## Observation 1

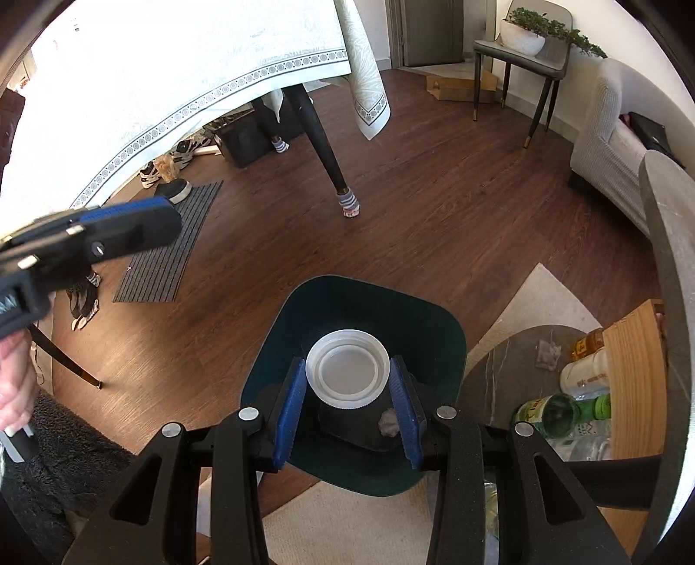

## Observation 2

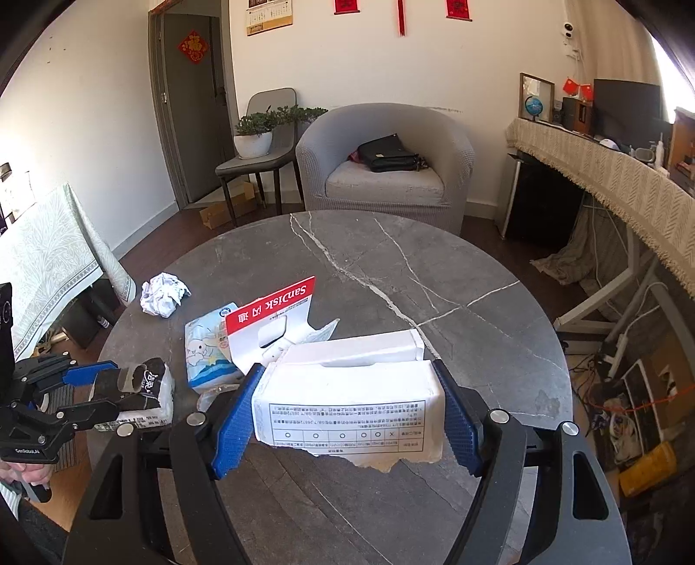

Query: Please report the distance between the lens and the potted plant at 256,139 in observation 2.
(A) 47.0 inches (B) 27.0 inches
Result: A
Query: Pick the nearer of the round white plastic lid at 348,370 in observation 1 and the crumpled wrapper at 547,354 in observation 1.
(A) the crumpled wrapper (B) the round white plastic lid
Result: B
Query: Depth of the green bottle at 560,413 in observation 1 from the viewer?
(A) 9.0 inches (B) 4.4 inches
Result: A
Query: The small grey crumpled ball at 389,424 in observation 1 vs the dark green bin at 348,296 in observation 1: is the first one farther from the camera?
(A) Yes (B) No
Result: A
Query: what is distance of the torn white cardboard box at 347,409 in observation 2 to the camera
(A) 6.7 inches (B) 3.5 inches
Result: B
